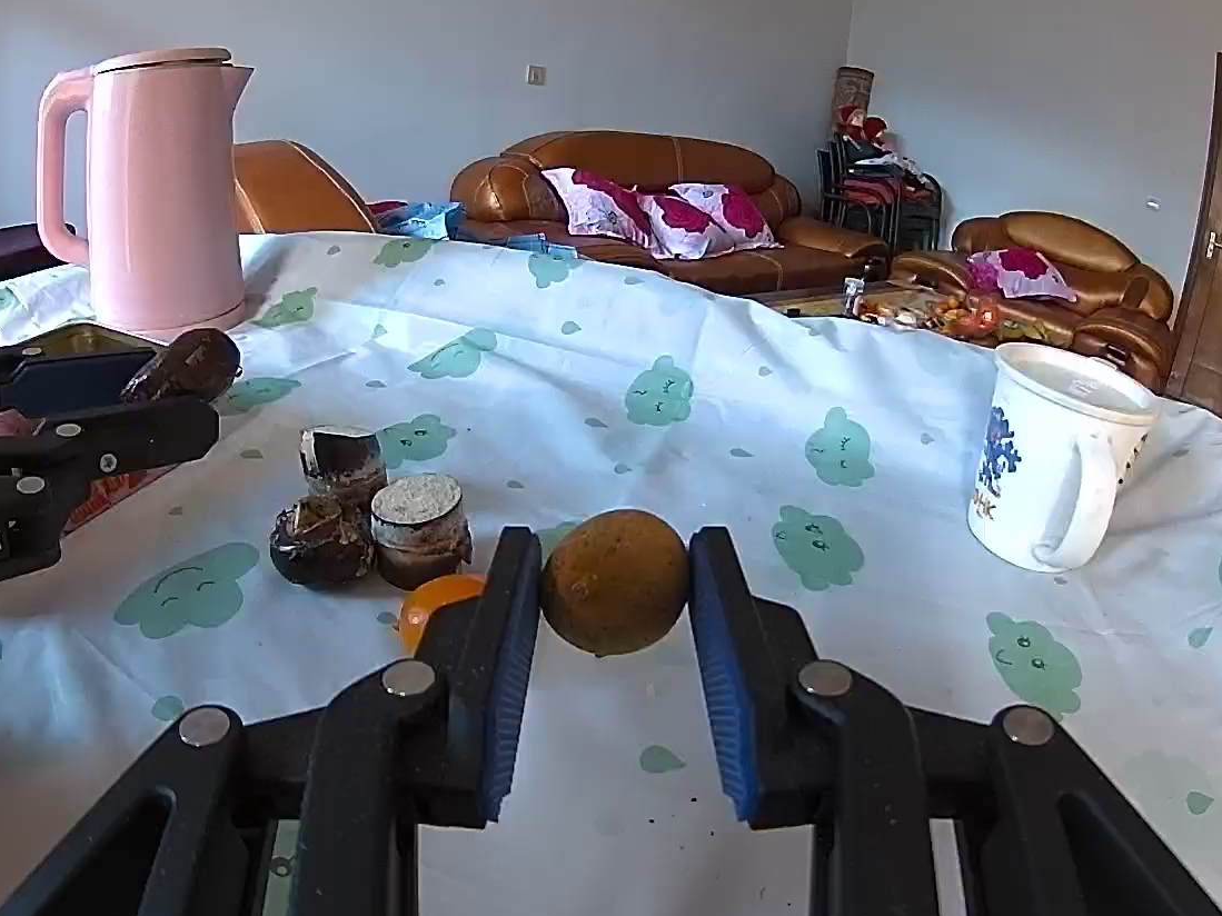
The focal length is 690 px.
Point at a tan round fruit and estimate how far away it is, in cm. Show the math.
Location: (615, 576)
Endpoints: (614, 510), (614, 654)
Span in the image = 654 − 510 = 144 px
Real span ≈ 2.5 cm
Depth = focal length × real span / span in the image = 690 × 2.5 / 144 = 12.0 cm
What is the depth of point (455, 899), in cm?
13.3
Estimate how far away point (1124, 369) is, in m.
2.422
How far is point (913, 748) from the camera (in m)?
0.063
